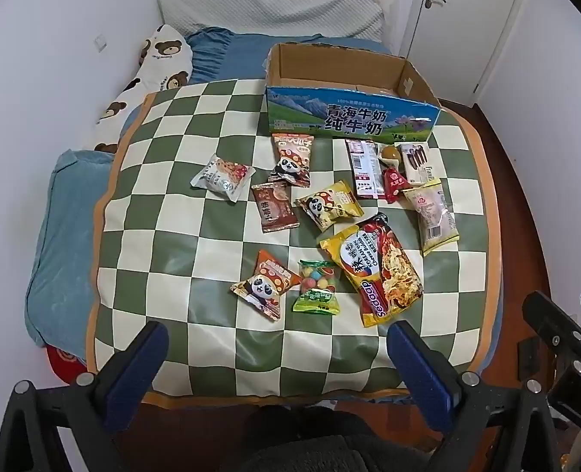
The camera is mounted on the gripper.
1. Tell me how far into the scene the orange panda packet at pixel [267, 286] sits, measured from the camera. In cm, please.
Depth: 38.2 cm.
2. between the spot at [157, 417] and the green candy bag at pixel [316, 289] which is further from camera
The spot at [157, 417] is further away.
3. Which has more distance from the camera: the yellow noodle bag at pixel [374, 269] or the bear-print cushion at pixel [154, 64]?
The bear-print cushion is further away.
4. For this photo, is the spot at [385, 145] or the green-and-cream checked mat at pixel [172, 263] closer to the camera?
The nearer one is the green-and-cream checked mat at pixel [172, 263].
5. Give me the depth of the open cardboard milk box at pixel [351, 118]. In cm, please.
Its depth is about 45.2 cm.
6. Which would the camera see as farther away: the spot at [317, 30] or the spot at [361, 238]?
The spot at [317, 30], I'd say.
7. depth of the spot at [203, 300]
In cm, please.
Roughly 39.3 cm from the viewpoint.
